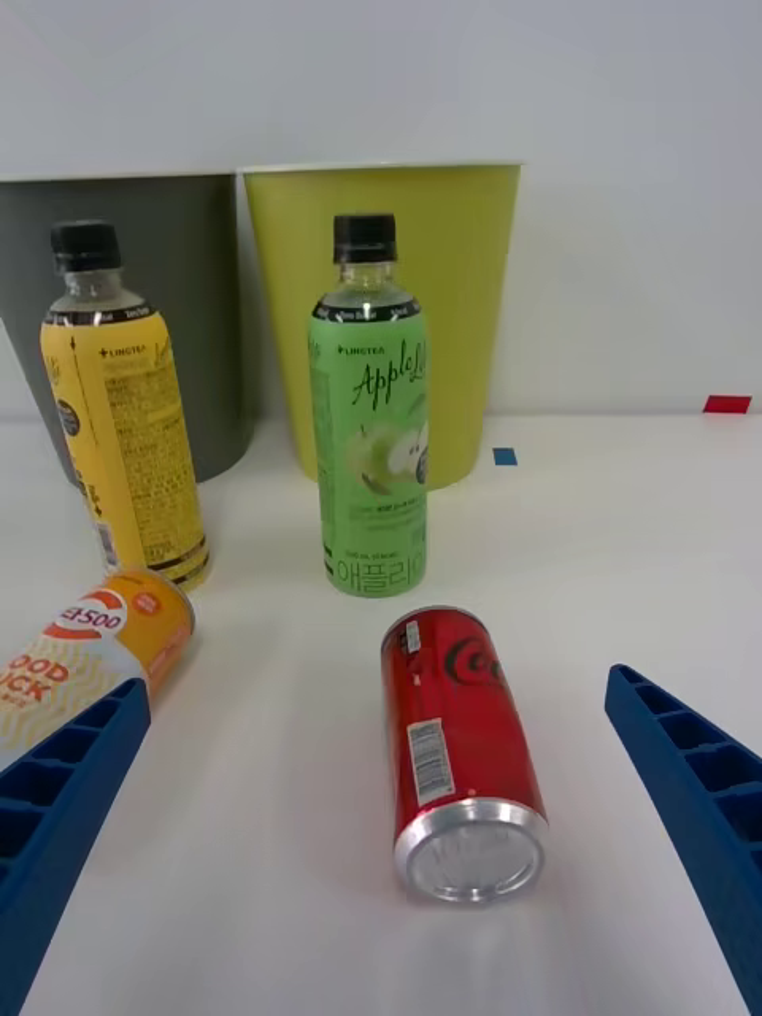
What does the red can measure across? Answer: 1.9 inches.
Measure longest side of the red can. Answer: 4.3 inches.
